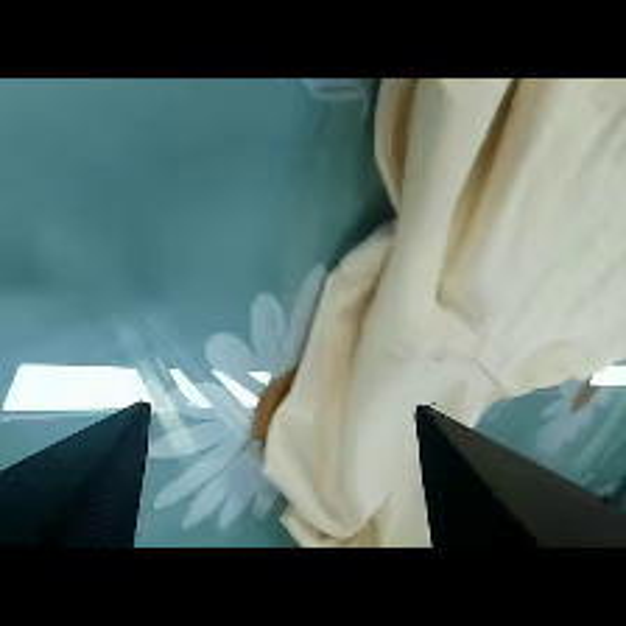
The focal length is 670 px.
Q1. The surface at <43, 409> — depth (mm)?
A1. Roughly 191 mm.

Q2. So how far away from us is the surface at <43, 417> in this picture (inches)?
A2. Roughly 8 in.

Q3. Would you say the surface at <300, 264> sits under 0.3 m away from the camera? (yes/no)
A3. yes

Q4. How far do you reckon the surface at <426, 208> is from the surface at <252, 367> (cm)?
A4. They're about 8 cm apart.

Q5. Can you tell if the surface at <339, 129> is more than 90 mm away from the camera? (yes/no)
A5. yes

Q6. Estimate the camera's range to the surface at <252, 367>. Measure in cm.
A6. Close to 24 cm.

